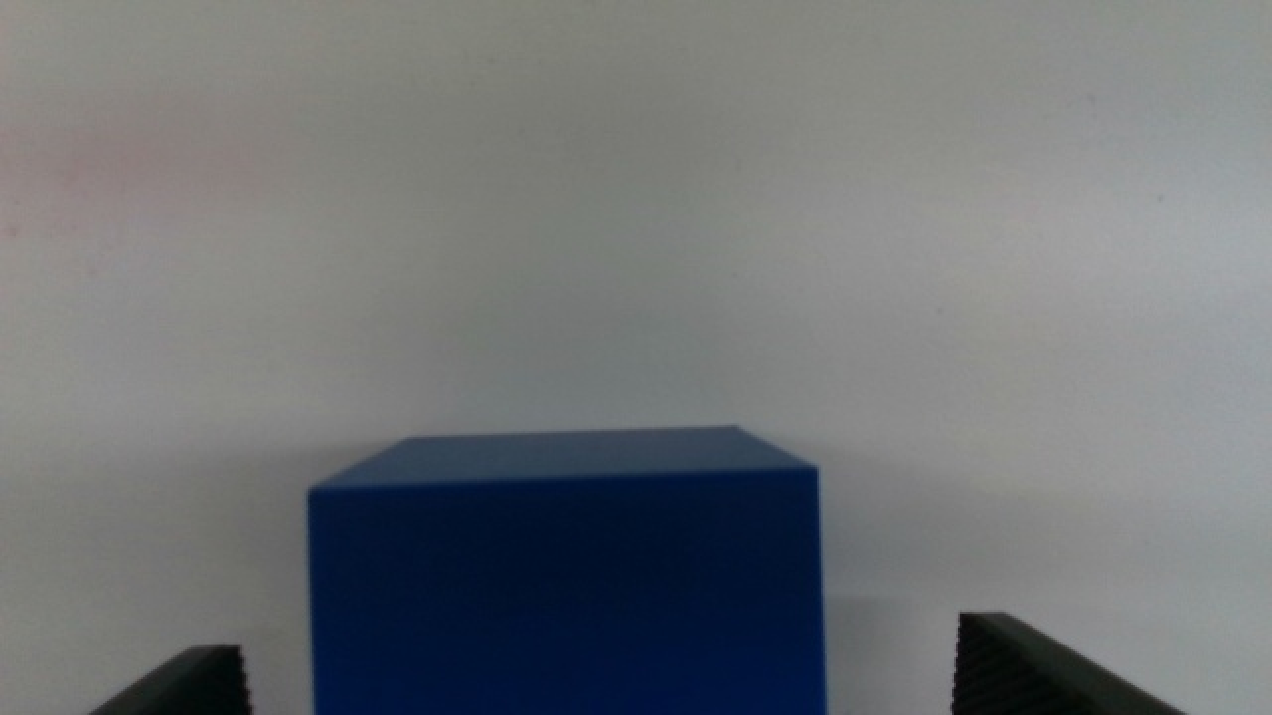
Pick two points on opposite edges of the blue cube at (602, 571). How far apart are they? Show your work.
Real size ≈ 6.0 cm
Opposite edges: (311, 571), (821, 571)
Size in the image = 821 − 311 = 510 px
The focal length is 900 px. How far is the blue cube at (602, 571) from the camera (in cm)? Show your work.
Depth = focal length × real size ÷ size in the image = 900 × 6.0 ÷ 510 = 10.6 cm
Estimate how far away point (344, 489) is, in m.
0.103
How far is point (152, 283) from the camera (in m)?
0.143
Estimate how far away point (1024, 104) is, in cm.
14.7
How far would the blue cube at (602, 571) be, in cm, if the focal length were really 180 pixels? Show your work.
Depth = focal length × real size ÷ size in the image = 180 × 6.0 ÷ 510 = 2.1 cm
